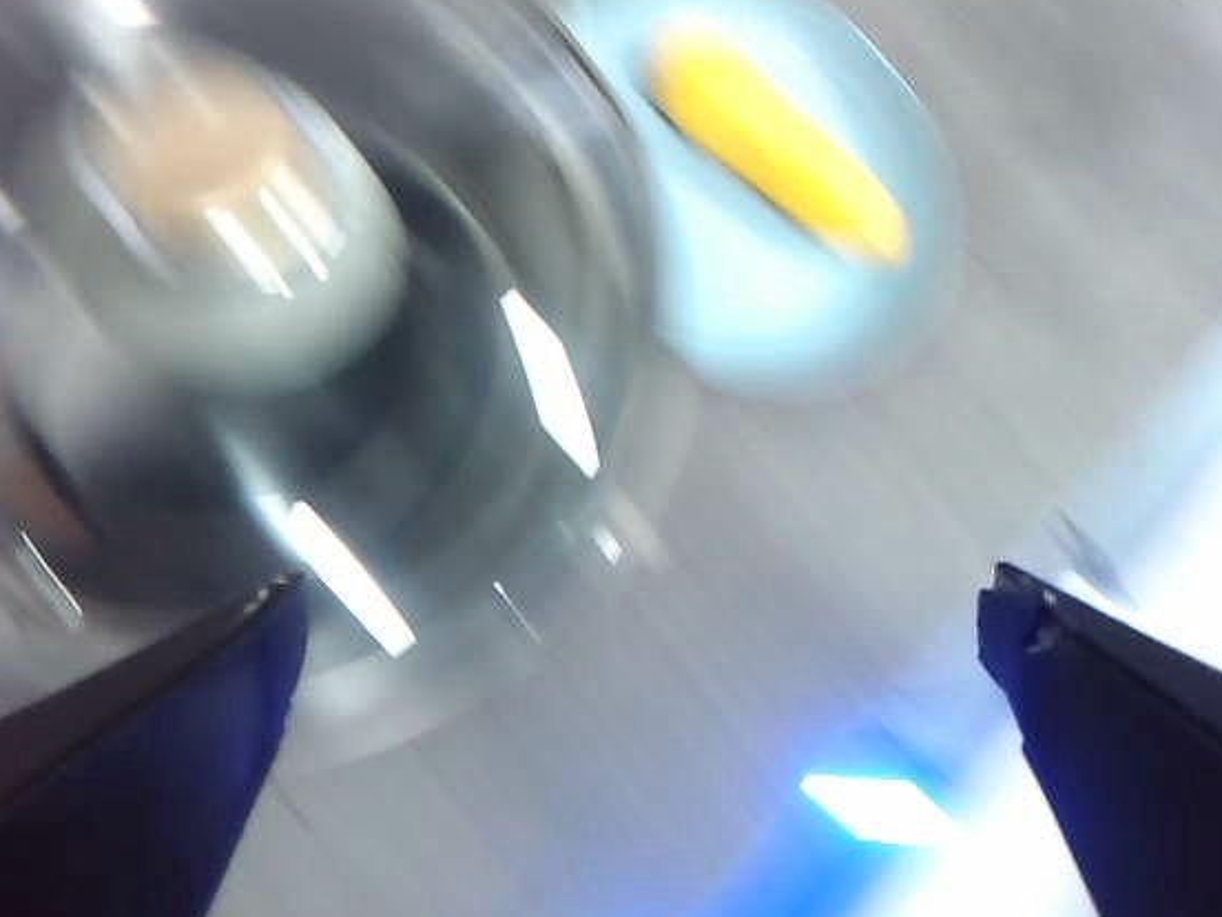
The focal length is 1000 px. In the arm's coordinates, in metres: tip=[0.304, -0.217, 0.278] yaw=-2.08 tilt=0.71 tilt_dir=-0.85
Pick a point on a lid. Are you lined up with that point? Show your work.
Lid: pixel (215, 198)
Where the gripper would land, going straight down: (454, 679)
Offset right in the picture ≈ -0.072 m
Offset up in the picture ≈ 0.090 m
Picture right, in the arm's axes = (cos(yaw), sin(yaw)) = (cos(-2.08), sin(-2.08)) = (-0.487, -0.873)
Picture up, in the arm's axes = (-sin(yaw), cos(yaw)) = (0.873, -0.487)
Move = offset right * picture right + offset up * picture up = -0.072 * (-0.487, -0.873) + 0.090 * (0.873, -0.487) = (0.114, 0.019) m
New position = tip + move = (0.304, -0.217) + (0.114, 0.019) = (0.418, -0.198) m
Distance to move = sqrt(0.114^2 + 0.019^2) = 0.116 m
Lined up (within 0.02 m)? 0.116 >= 0.02, so no
